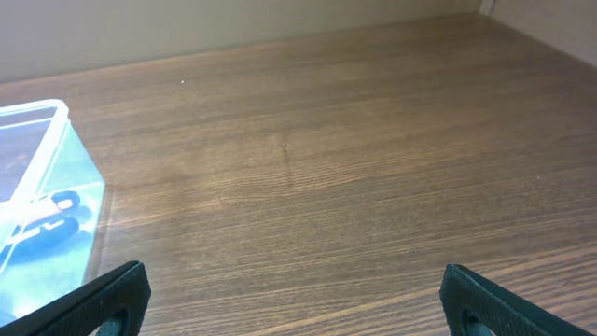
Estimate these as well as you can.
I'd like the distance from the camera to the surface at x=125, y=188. 32.2cm
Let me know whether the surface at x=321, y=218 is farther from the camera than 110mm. yes
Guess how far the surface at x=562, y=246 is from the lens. 24.5cm
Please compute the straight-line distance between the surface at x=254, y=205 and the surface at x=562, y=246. 26.4cm
